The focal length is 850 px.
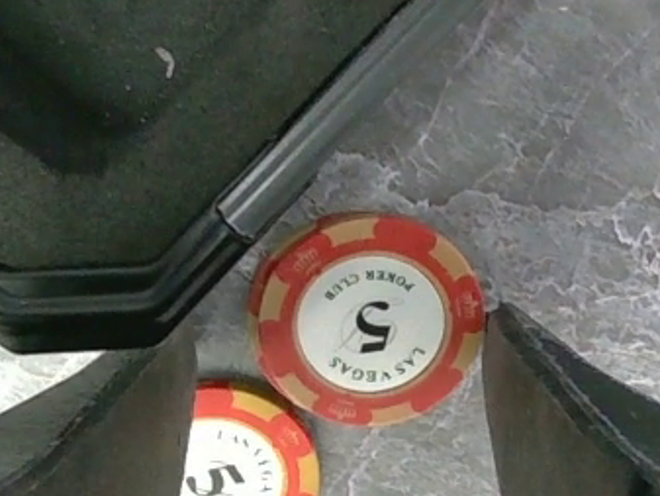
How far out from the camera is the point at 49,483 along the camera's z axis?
0.251 feet

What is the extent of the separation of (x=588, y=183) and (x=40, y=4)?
9.5 cm

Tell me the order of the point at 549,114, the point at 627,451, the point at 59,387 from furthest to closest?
the point at 549,114, the point at 59,387, the point at 627,451

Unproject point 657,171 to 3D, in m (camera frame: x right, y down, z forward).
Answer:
(0.058, -0.014, 0.149)

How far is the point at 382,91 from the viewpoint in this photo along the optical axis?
0.09 meters

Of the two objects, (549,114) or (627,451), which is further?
(549,114)

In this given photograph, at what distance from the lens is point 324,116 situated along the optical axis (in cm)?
8.6

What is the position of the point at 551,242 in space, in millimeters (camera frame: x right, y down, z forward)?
(40, -1, 152)

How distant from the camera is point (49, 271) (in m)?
0.09

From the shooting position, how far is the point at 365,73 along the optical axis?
0.280 ft

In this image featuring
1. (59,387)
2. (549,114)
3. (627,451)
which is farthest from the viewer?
(549,114)

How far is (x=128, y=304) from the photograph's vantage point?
92 mm

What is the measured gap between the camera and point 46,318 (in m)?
0.09

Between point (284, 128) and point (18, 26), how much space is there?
4.0cm

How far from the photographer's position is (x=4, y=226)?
0.09 meters

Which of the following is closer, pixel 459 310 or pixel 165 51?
pixel 165 51

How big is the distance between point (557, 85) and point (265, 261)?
0.06 metres

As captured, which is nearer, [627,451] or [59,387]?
[627,451]

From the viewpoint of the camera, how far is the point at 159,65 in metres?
0.11

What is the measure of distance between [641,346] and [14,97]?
0.396 ft

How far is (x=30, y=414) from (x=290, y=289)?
2.31 inches

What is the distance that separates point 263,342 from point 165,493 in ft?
0.12

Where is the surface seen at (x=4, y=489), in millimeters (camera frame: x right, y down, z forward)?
(-28, 20, 73)
